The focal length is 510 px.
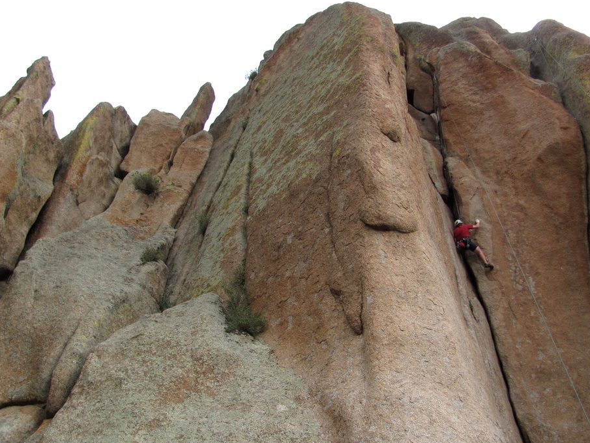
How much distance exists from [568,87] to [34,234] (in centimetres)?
1361

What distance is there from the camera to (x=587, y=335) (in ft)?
30.1

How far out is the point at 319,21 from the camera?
16.8m

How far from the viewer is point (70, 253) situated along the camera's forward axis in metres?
10.5

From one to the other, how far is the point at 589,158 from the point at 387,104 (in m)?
5.07

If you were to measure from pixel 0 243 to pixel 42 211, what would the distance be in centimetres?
205

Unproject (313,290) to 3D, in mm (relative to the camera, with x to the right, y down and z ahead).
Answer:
(275, 1039, 7594)

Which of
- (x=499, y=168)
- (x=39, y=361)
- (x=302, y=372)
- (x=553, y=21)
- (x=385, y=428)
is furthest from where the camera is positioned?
(x=553, y=21)

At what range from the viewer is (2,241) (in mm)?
11026

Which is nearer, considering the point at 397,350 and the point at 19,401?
the point at 397,350

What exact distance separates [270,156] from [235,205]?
1364mm

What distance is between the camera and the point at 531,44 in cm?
1621

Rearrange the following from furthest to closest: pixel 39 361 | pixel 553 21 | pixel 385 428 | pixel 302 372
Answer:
pixel 553 21, pixel 39 361, pixel 302 372, pixel 385 428

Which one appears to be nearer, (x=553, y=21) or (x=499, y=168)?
(x=499, y=168)

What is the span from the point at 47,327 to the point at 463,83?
11818 millimetres

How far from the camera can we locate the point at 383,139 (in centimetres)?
850

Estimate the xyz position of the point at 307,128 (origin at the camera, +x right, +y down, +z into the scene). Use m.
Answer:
(0.26, -1.93, 10.61)

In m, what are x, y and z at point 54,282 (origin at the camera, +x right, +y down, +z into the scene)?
(-4.36, 1.11, 9.22)

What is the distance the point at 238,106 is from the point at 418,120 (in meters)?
6.92

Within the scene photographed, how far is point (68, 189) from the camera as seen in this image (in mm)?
13471

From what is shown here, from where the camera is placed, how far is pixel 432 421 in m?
5.38

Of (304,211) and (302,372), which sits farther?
(304,211)

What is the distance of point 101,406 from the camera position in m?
6.49
